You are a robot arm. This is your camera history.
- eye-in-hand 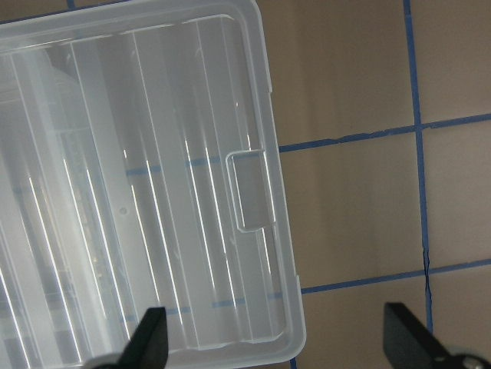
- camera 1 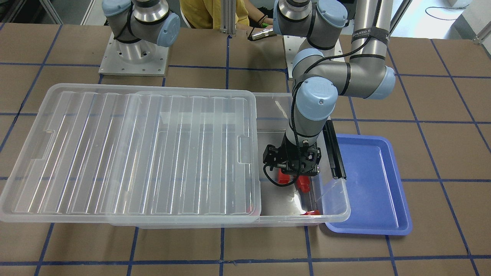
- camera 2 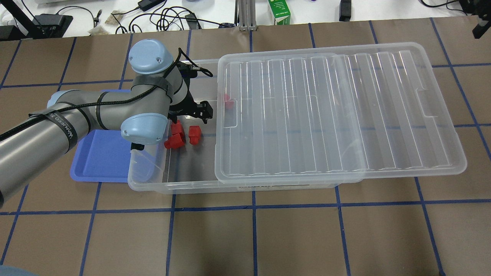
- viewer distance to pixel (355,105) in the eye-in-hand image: 0.52 m.
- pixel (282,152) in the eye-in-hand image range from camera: 0.53 m.
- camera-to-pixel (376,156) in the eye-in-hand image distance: 0.54 m.
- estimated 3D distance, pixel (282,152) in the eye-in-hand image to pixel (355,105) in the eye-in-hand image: 0.13 m.
